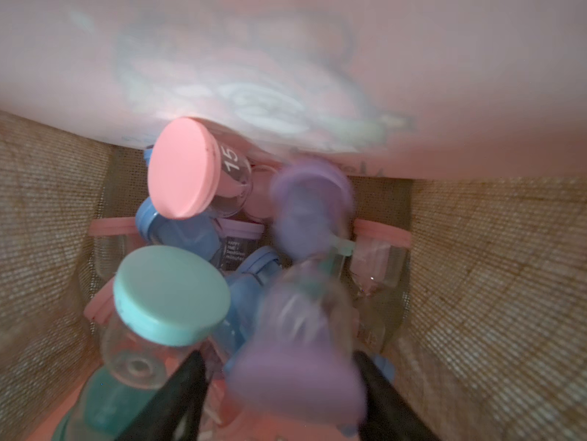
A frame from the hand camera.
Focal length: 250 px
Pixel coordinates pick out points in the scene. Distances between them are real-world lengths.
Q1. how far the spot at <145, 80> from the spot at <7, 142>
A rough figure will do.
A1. 8 centimeters

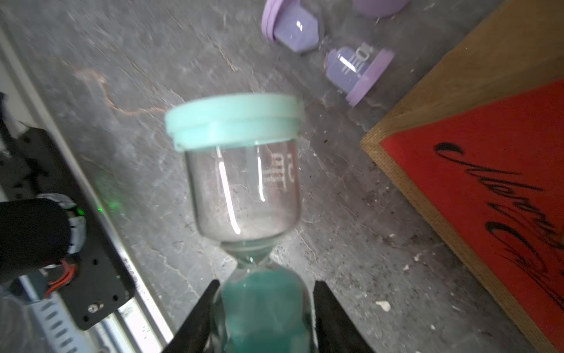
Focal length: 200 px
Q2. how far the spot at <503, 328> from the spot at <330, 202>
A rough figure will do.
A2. 18 centimeters

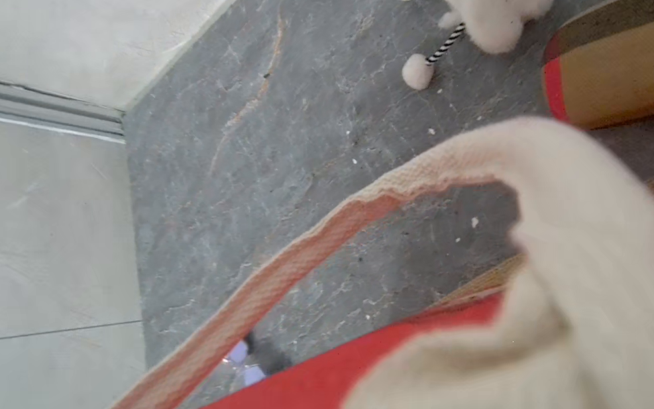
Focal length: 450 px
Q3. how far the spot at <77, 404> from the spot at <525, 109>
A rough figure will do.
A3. 62 centimeters

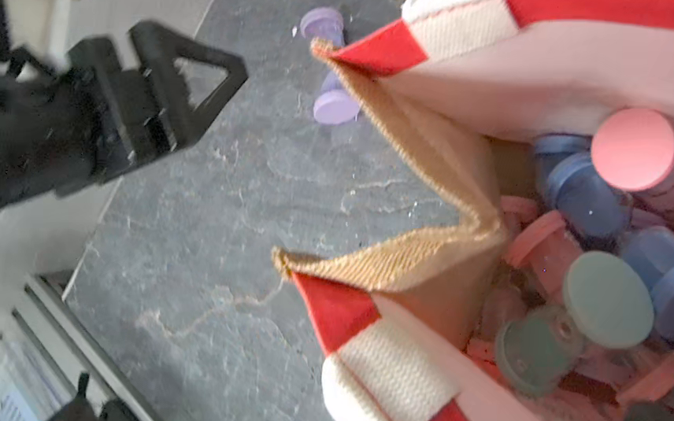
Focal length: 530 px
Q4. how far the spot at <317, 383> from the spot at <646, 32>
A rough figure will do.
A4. 37 centimeters

